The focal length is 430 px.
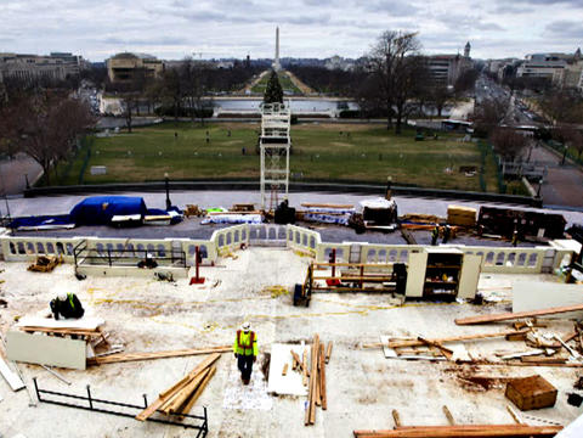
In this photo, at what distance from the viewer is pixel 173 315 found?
11827 mm

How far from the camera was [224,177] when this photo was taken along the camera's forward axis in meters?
37.8

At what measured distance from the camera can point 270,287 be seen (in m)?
13.6

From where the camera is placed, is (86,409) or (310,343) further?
(310,343)

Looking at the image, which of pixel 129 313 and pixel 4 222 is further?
pixel 4 222

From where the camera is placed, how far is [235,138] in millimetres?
59157

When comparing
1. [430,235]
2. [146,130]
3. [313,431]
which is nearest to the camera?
[313,431]

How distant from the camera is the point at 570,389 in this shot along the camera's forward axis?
982 cm

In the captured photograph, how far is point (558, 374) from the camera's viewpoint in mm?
10324

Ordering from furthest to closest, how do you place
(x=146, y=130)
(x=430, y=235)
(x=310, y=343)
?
(x=146, y=130)
(x=430, y=235)
(x=310, y=343)

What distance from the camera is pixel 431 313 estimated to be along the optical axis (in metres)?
12.5

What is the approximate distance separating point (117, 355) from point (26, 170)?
3736 centimetres

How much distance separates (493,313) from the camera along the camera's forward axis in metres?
12.6

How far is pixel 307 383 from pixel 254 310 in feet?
10.8

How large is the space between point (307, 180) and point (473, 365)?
2576 centimetres

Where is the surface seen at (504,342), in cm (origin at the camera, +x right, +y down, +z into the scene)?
(539, 313, 1139)

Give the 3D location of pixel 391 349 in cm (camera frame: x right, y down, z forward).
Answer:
(244, 320, 1079)

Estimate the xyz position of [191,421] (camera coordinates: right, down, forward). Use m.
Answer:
(-1.98, 3.98, 8.40)

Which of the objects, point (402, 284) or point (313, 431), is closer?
point (313, 431)

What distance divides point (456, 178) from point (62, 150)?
3442cm

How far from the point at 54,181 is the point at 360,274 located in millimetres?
31879

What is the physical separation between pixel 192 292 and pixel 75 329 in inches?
154

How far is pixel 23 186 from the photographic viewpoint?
34.4m
